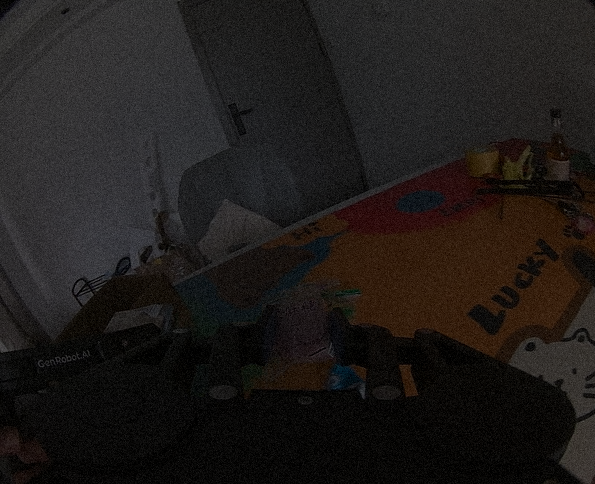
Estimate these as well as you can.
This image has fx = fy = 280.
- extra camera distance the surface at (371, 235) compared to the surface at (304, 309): 0.30 metres.
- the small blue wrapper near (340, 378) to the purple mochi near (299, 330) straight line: 0.11 metres.
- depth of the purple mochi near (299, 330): 0.12 metres.
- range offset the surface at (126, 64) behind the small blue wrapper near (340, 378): 1.09 metres.
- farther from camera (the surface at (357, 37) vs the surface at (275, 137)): The surface at (275, 137).
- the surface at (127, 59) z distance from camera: 1.28 metres.
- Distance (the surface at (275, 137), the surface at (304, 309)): 1.85 metres.
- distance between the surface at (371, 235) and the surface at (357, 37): 1.40 metres.
